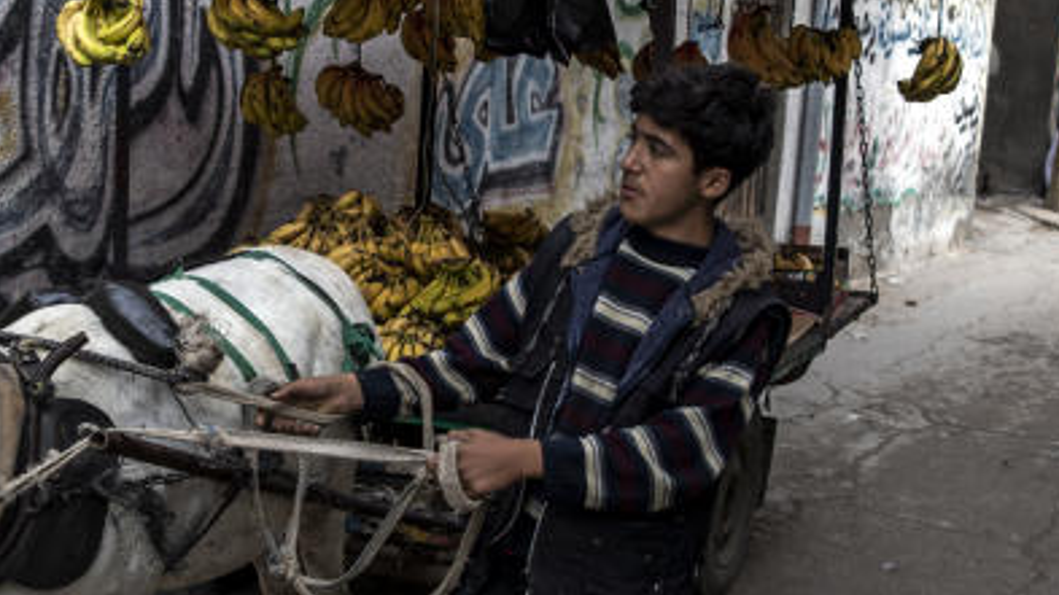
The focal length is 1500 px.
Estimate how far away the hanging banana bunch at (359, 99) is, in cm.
605.1
